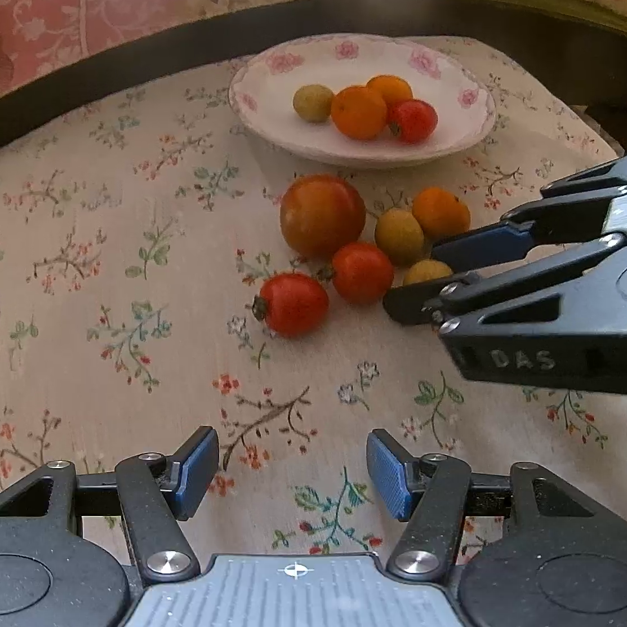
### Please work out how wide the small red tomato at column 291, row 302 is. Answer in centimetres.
About 3.1 cm.

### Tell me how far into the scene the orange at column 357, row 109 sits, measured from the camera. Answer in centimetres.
About 23.3 cm.

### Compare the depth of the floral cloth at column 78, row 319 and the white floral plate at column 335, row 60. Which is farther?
The white floral plate.

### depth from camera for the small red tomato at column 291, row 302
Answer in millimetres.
About 183 mm.

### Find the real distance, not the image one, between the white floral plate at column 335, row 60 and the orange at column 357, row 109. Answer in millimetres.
About 108 mm.

